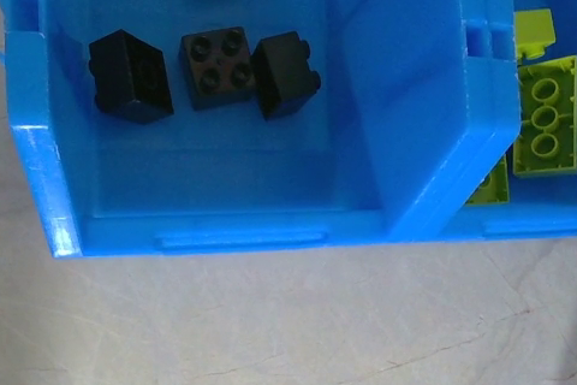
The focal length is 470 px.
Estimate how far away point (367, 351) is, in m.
0.268
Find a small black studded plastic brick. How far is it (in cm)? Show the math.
Location: (129, 70)
Endpoints: (120, 30), (137, 121)
Apparent size = sqrt((137 - 120)**2 + (121 - 30)**2) = 93 px
True size ~ 4.0 cm
Distance = focal length * true size / apparent size = 470 * 4.0 / 93 = 20.2 cm
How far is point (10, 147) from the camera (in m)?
0.227
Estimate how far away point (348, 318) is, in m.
0.266
